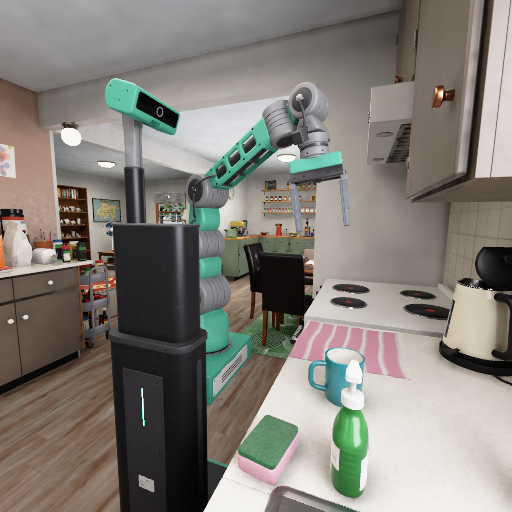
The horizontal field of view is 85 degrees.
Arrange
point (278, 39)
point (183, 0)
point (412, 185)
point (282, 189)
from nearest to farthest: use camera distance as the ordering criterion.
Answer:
point (412, 185)
point (183, 0)
point (278, 39)
point (282, 189)

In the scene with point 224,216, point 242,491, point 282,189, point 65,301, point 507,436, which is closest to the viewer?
point 242,491

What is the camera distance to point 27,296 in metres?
2.071

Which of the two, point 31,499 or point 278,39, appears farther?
point 278,39

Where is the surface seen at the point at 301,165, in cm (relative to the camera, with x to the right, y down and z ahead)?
(9.8, -19.6, 60.1)

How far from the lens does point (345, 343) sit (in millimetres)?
865

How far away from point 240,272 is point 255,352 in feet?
10.624

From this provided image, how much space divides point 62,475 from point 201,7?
256.4cm

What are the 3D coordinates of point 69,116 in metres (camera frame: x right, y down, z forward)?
(-1.667, -1.247, 2.486)

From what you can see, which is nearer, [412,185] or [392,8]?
[412,185]

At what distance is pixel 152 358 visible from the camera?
24.29 inches

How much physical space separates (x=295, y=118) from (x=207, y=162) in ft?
17.040

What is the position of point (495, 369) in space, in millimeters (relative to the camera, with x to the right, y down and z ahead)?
(592, 281, 688)

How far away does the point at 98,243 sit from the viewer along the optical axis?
7.871 m

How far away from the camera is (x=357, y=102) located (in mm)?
1657

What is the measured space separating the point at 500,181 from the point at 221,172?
1.922ft

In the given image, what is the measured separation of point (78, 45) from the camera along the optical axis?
188.5 cm

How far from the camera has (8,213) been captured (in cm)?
228.5

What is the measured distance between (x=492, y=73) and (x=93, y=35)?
227.8 cm

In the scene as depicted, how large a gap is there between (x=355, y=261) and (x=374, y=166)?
0.585 metres

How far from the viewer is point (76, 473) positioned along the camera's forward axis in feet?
4.608

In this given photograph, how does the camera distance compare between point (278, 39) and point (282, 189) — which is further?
point (282, 189)

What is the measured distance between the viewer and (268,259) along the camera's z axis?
262.7 centimetres
